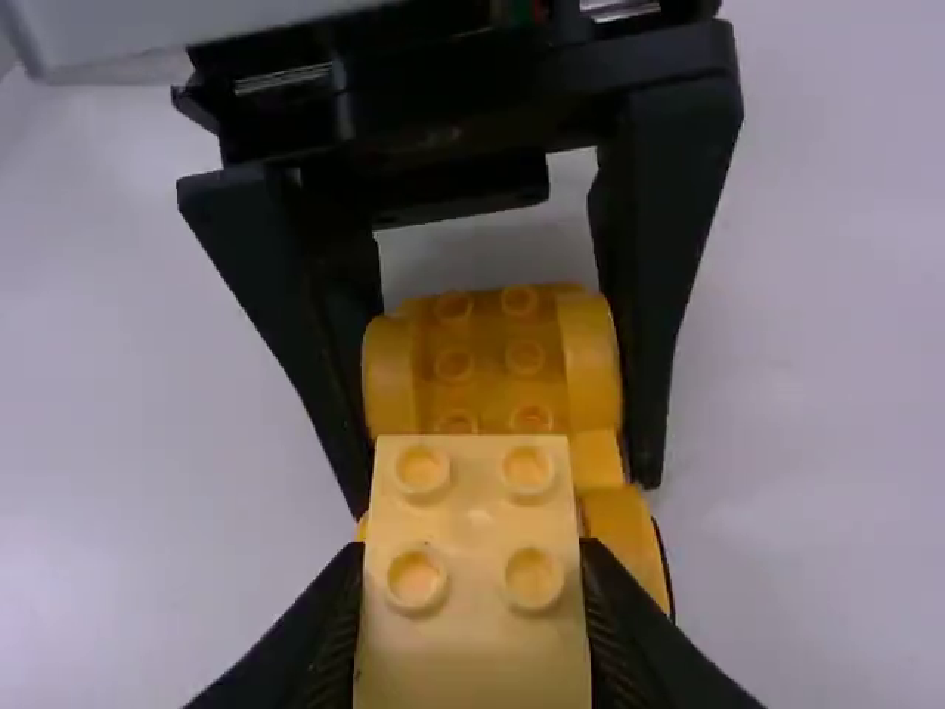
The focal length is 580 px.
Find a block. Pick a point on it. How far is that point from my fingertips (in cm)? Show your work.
Where the fingertips would meet: pixel (478, 573), depth ≈ 9.5 cm
Block: pixel (474, 597), depth ≈ 8.2 cm
Forward = object depth - fingertip depth = 8.2 - 9.5 = -1.3 cm
Right of the fingertips ≈ -0.1 cm
Down from the fingertips ≈ -0.1 cm
Total distance = √(forward² + right² + down²) = √((-1.3)² + (-0.1)² + (-0.1)²) = 1.3 cm
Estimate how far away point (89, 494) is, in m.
0.16
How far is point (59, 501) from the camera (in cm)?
15.8
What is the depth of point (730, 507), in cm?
13.2
